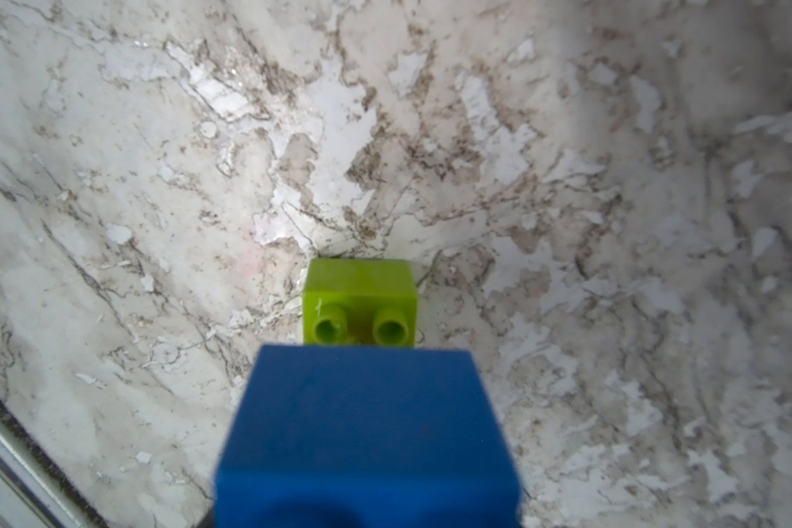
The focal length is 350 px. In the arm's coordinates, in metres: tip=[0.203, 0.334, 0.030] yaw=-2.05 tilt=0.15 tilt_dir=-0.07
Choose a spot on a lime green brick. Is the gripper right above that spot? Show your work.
Lime green brick: at (361, 295)
Spot straight below the gripper: (355, 339)
Gap right in the picture ≈ 0.003 m
Gap up in the picture ≈ 0.029 m
Picture right, in the arm's axes = (cos(yaw), sin(yaw)) = (cos(-2.05), sin(-2.05)) = (-0.461, -0.887)
Picture up, in the arm's axes = (-sin(yaw), cos(yaw)) = (0.887, -0.461)
Move = gap right × picture right + gap up × picture up = 0.003 × (-0.461, -0.887) + 0.029 × (0.887, -0.461) = (0.024, -0.016) m
Goal = tip + move = (0.203, 0.334) + (0.024, -0.016) = (0.227, 0.318) m
Length of the move = √(0.024² + (-0.016)²) = 0.029 m
Lined up (within 0.02 m)? 0.029 ≥ 0.02, so no
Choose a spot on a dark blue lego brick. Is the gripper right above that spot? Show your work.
Dark blue lego brick: at (343, 463)
Spot straight below the gripper: (355, 339)
Gap right in the picture ≈ 0.001 m
Gap up in the picture ≈ 0.030 m (measured parallel to the ground, though from here the point appears below the landing spot)
Picture right, in the arm's axes = (cos(yaw), sin(yaw)) = (cos(-2.05), sin(-2.05)) = (-0.461, -0.887)
Picture up, in the arm's axes = (-sin(yaw), cos(yaw)) = (0.887, -0.461)
Move = gap right × picture right + gap up × picture up = 0.001 × (-0.461, -0.887) + 0.030 × (0.887, -0.461) = (0.026, -0.015) m
Goal = tip + move = (0.203, 0.334) + (0.026, -0.015) = (0.229, 0.319) m
Length of the move = √(0.026² + (-0.015)²) = 0.030 m
Lined up (within 0.02 m)? 0.030 ≥ 0.02, so no
